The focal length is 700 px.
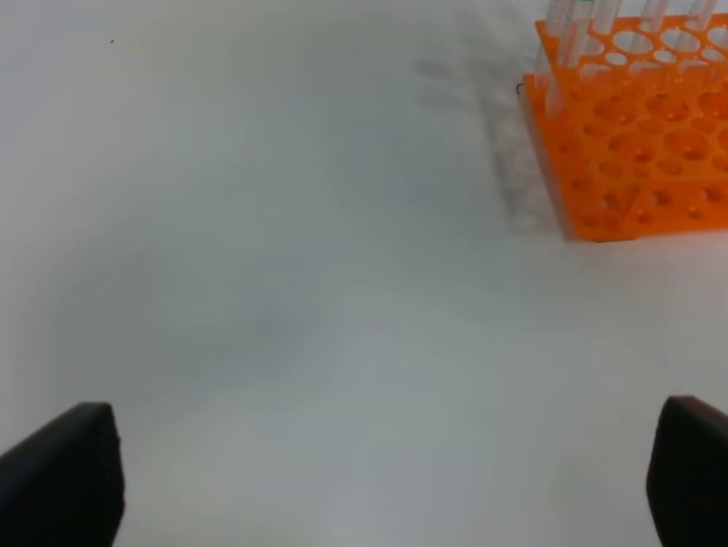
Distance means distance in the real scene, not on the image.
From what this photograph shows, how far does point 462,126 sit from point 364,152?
0.239 feet

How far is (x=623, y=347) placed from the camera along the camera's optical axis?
1.213 feet

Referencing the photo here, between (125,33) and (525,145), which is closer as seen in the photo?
(525,145)

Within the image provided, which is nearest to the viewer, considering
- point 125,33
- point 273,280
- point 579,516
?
point 579,516

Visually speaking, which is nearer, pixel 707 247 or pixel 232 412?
pixel 232 412

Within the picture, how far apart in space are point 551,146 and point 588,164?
2.42 inches

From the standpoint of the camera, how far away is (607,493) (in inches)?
12.66

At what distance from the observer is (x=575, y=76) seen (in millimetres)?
418

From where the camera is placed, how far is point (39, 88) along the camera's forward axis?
0.50m

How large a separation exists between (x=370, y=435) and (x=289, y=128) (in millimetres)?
232

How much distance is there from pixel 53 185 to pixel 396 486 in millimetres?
286

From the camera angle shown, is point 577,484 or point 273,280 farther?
point 273,280

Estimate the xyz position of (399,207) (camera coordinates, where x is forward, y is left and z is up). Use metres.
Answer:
(0.432, -0.022, 0.041)

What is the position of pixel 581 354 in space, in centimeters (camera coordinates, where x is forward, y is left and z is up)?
(36.7, -11.4, -4.2)

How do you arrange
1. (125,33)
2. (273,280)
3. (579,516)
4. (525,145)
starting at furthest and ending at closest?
(125,33), (525,145), (273,280), (579,516)

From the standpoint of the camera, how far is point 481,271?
1.316ft

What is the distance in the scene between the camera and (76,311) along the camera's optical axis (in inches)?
15.13

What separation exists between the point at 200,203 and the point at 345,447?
18.6 centimetres

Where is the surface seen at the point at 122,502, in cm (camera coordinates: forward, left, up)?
(12.8, 4.4, -4.2)

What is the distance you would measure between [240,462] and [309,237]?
0.468ft

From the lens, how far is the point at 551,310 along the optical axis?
1.261 feet

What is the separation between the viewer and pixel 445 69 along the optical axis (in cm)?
51.8

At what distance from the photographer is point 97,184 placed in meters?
0.44
